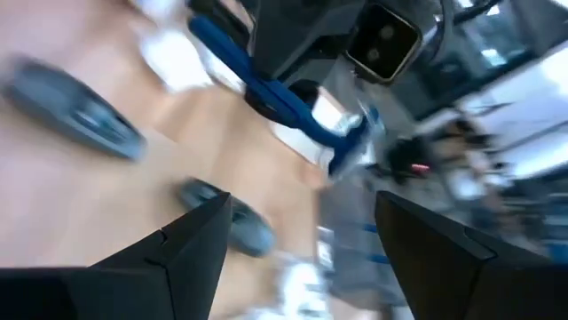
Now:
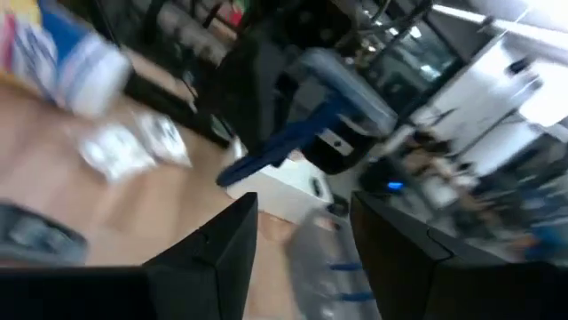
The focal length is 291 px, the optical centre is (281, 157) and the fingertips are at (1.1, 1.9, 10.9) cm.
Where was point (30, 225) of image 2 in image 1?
[98, 110]
